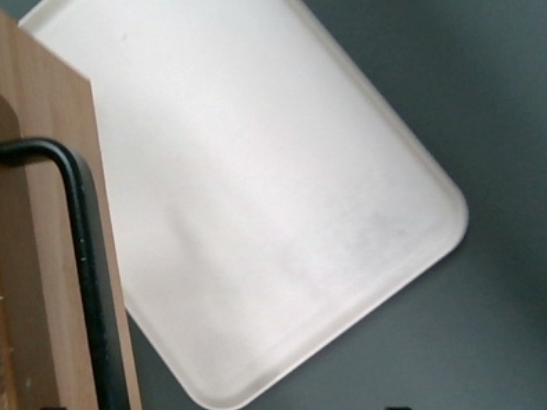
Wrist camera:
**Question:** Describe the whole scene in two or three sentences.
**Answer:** An empty white tray with rounded corners lies at an angle on a dark grey surface. On the left, a light wooden object with a black handle covers part of the tray.

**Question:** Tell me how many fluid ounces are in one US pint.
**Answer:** One US pint contains 16 US fluid ounces.

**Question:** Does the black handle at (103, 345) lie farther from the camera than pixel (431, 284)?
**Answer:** no

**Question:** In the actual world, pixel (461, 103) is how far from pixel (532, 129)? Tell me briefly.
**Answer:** Best guess: 5.8 cm.

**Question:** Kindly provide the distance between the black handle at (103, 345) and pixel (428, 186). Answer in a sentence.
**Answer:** It comes to 33.5 cm.

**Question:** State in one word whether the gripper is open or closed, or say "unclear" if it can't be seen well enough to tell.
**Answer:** Unclear

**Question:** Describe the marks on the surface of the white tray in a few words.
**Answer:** Faint greyish smudges

